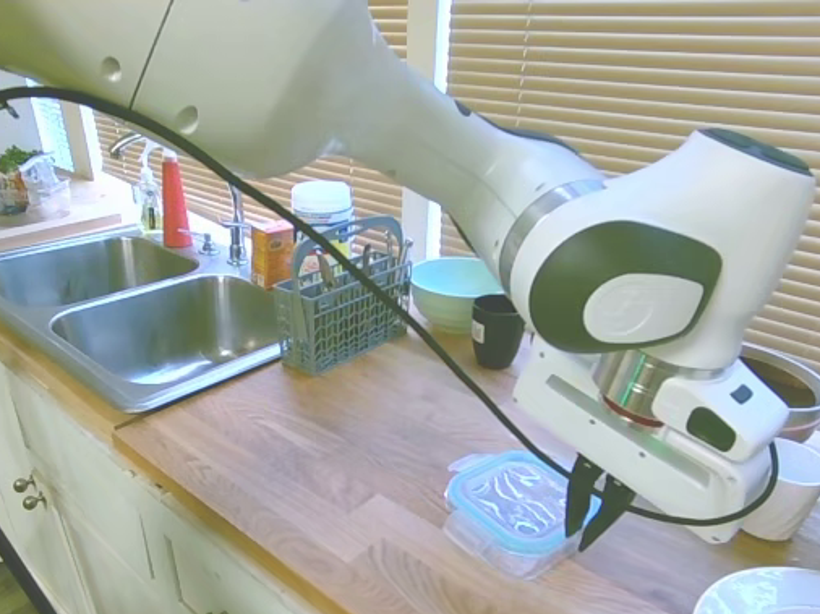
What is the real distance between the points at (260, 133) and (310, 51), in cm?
3.7
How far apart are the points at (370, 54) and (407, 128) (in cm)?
10.7
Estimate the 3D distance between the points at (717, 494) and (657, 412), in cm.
7.2
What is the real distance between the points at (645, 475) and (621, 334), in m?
0.161
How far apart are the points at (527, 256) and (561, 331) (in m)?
0.047
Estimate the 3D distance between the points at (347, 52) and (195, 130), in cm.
7.0
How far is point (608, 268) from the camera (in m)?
0.335
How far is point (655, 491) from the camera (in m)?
0.472
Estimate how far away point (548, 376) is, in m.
0.520
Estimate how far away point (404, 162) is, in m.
0.401
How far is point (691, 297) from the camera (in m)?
0.354
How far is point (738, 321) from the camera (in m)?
0.392
